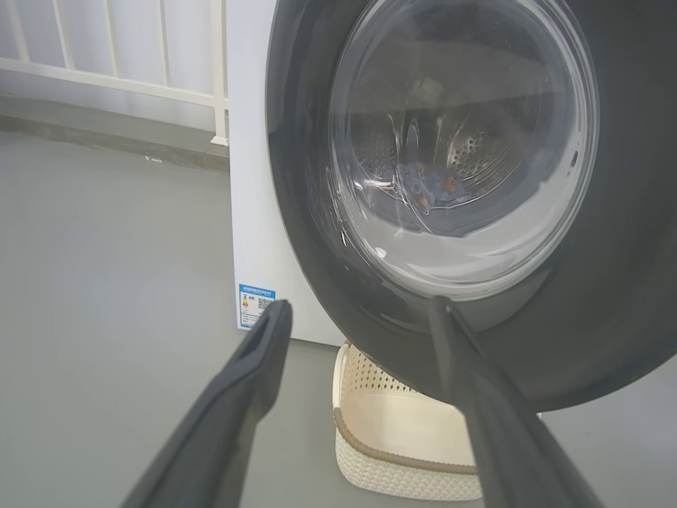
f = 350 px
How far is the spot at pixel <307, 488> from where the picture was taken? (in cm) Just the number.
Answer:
46.2
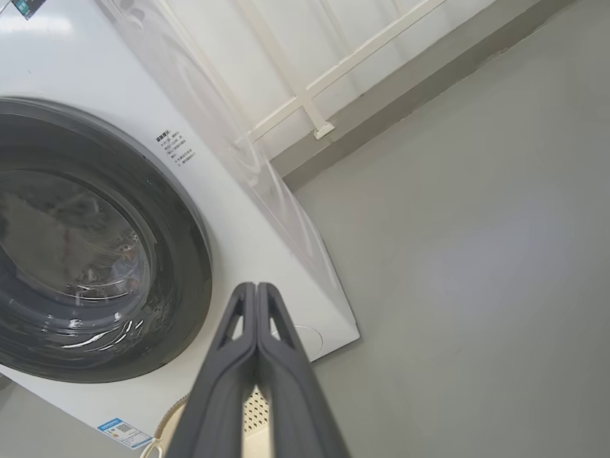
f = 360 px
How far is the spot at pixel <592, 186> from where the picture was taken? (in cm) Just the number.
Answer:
61.1
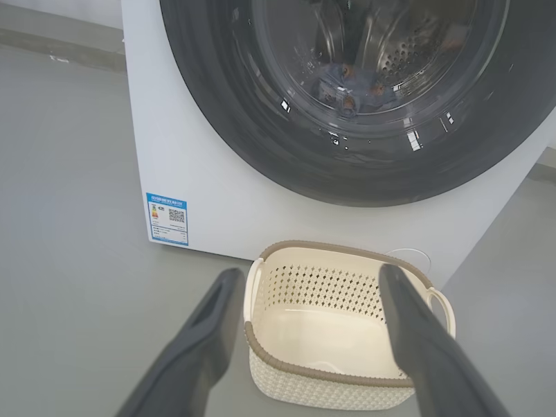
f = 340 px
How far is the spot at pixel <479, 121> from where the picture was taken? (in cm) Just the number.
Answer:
38.2
